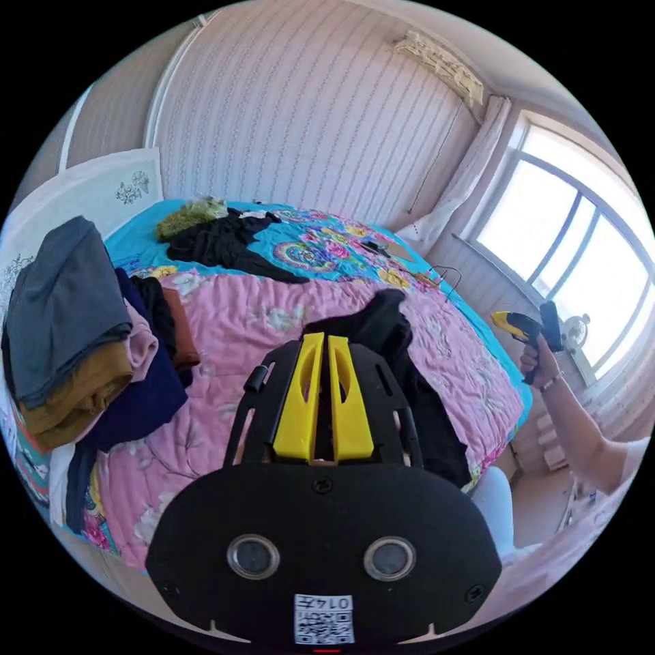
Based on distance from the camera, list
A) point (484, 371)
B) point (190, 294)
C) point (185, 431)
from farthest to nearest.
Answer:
point (484, 371), point (190, 294), point (185, 431)

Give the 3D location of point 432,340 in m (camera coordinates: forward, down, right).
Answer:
(1.056, 0.035, 0.606)

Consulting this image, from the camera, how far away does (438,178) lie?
201.7 cm

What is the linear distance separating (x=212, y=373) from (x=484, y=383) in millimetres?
1427

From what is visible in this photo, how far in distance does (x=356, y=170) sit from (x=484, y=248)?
216.5 centimetres

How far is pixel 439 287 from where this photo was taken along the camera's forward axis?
1.692 metres

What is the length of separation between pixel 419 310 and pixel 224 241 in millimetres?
1368

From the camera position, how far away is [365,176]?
1.994 m

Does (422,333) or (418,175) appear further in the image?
(418,175)

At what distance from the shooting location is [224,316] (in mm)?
689

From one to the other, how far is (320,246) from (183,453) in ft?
4.960

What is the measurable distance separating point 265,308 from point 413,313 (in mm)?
893

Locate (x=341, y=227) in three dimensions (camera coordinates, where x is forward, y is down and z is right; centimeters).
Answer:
(194.7, -119.2, 10.6)

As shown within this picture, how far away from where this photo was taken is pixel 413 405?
690 millimetres

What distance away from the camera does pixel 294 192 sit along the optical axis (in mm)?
1978

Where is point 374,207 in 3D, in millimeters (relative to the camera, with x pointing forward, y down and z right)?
(2360, -1830, 619)

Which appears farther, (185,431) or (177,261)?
(177,261)

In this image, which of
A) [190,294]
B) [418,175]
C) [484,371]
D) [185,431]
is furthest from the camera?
[418,175]

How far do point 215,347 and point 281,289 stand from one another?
0.449 metres

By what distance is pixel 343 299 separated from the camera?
1027mm

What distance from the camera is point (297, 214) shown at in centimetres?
189.1

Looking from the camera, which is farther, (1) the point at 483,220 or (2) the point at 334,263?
(1) the point at 483,220

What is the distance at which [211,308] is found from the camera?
27.11 inches
